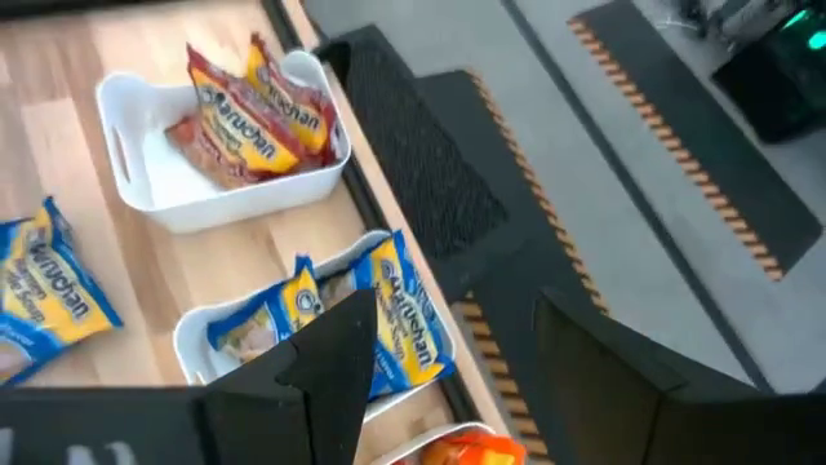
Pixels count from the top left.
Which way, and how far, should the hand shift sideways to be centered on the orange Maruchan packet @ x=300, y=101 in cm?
Looks like 12.0 centimeters left.

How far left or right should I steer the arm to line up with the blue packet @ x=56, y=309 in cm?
My estimate is 30.1 centimeters left.

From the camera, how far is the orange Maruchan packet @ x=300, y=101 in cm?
I'd estimate 38.1 centimeters.

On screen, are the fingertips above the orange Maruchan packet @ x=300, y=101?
No.

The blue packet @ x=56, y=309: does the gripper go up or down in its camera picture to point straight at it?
The gripper should go down.

